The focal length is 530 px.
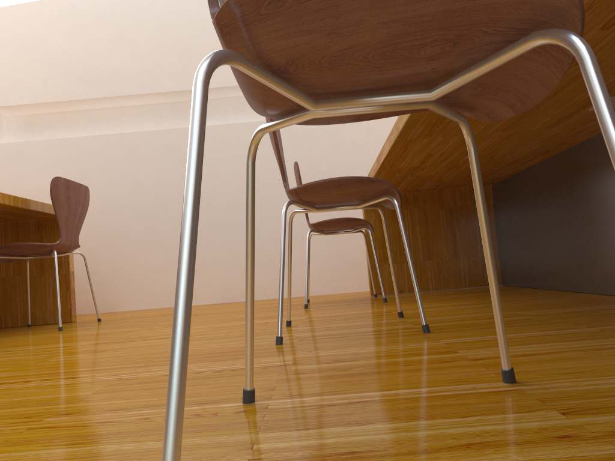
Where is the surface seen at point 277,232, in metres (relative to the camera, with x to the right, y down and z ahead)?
(-0.20, 0.01, 3.57)

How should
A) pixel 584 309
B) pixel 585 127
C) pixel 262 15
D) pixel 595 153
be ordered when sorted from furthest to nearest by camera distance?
pixel 595 153, pixel 585 127, pixel 584 309, pixel 262 15

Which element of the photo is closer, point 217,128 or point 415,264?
point 415,264

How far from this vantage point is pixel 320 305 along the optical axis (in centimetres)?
253

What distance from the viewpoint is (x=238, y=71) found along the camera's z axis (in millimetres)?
518

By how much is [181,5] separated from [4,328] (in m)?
2.38

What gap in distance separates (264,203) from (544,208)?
72.1 inches

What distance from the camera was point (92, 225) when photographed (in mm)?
3600

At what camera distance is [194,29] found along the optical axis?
12.1ft

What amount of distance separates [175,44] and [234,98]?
538mm

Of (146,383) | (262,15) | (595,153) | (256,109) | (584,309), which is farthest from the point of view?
(595,153)

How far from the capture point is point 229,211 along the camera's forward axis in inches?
141

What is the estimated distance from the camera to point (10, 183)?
11.9 feet

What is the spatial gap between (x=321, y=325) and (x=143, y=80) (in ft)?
8.80

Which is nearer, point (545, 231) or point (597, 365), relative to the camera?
point (597, 365)

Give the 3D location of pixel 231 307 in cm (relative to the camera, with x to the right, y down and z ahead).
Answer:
(-42, 43, 296)

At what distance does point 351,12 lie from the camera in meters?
0.40

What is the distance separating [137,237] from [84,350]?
7.06 feet

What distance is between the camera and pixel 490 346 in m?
1.03

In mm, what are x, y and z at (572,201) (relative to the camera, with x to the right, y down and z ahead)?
(1024, -110, 2057)

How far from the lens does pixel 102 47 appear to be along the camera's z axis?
3.69m

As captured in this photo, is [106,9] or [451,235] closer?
[451,235]

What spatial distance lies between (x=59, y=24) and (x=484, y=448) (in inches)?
160
